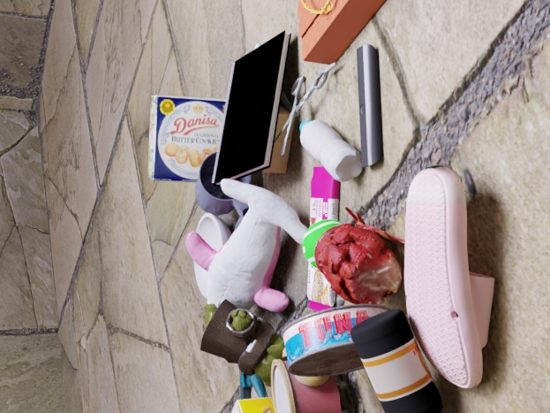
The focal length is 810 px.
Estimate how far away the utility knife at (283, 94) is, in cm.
123.5
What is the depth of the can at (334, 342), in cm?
92.4
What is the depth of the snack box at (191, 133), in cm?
139.0
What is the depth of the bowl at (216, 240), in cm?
141.9
